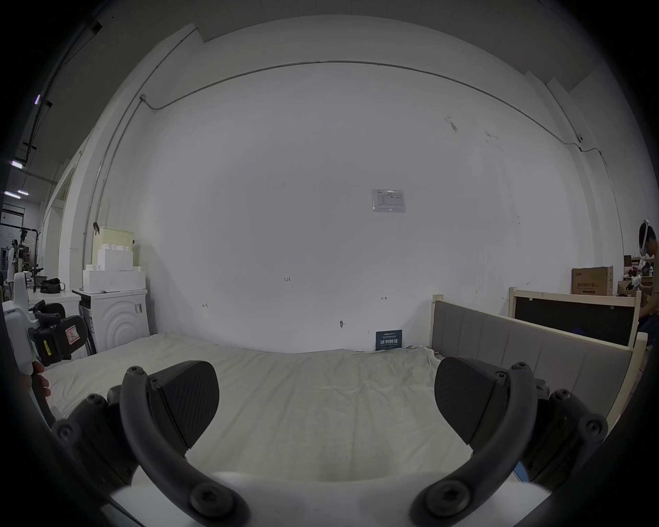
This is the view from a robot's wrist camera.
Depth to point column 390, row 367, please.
It's about 34.2 inches away.
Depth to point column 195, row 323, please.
It's about 47.7 inches away.
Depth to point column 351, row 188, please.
It's about 48.3 inches away.
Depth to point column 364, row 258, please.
It's about 47.5 inches away.
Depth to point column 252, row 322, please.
It's about 47.2 inches away.
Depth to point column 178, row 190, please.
It's about 50.0 inches away.
